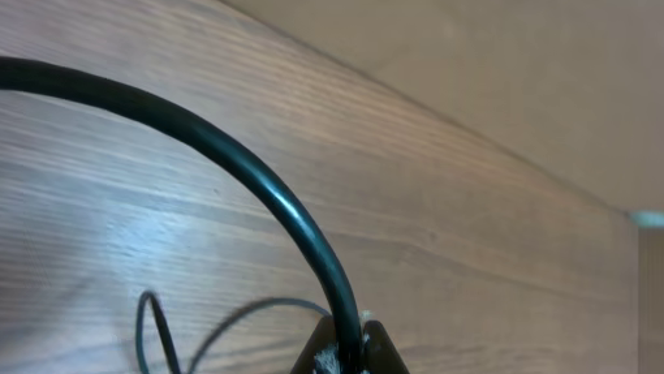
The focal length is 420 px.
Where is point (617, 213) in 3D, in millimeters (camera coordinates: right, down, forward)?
(541, 49, 763)

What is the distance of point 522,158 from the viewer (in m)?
0.584

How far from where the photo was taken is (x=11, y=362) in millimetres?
252

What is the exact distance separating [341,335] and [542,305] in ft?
1.952

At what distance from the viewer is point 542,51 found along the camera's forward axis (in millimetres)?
345

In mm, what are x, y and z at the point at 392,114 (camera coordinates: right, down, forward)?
(64, -77, 443)

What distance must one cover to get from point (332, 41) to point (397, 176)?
150 millimetres

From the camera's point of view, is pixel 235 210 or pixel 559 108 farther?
pixel 559 108

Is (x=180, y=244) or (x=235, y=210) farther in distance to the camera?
(x=235, y=210)

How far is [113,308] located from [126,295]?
0.035 feet

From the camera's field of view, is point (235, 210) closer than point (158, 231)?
No

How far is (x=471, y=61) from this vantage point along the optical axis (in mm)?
377

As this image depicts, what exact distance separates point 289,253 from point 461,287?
0.232 m

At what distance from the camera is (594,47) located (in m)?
0.328

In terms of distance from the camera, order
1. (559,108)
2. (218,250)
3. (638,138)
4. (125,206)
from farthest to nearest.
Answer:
1. (638,138)
2. (559,108)
3. (218,250)
4. (125,206)

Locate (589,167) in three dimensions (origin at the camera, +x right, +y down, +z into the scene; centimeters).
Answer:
(37.1, -2.8, 58.5)

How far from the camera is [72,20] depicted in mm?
285

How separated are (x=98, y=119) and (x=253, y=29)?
0.143 meters

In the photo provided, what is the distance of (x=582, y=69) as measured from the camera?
360 mm

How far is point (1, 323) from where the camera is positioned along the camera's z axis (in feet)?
0.825

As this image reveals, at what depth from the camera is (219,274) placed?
1.064 feet

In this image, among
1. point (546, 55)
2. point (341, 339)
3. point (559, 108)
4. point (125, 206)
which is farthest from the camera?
point (559, 108)

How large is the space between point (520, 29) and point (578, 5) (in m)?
0.045
